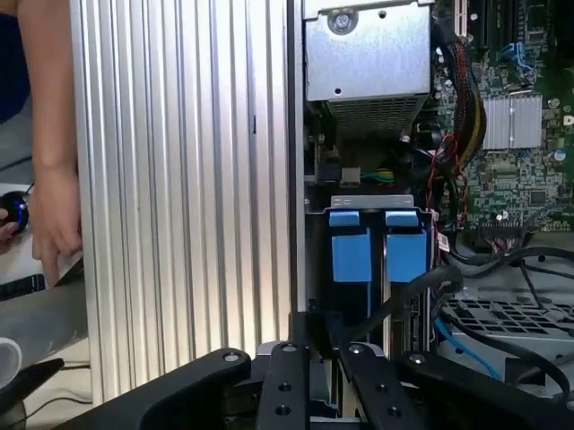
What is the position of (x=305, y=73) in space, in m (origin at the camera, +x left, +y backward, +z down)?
(-0.010, -0.190, -0.078)

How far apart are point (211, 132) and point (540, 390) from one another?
0.351 metres

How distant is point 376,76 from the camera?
181 mm

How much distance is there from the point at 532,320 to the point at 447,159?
0.137 metres

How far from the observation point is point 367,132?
0.275 metres

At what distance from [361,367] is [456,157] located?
0.648 ft

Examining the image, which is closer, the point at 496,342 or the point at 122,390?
the point at 496,342

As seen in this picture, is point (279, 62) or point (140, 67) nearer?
point (279, 62)

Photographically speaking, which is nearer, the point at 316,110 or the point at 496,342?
the point at 316,110

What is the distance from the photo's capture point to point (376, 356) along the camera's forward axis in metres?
0.110

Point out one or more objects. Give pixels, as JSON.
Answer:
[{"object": "black disk wire", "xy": [408, 294]}]

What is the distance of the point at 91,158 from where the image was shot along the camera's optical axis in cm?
40.7

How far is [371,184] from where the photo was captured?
0.856ft

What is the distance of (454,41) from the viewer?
242 millimetres

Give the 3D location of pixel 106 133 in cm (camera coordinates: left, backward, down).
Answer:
(20.5, -40.1, -9.8)

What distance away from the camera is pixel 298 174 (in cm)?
18.7

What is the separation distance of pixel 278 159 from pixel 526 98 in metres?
0.223

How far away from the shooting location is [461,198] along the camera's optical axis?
1.014ft
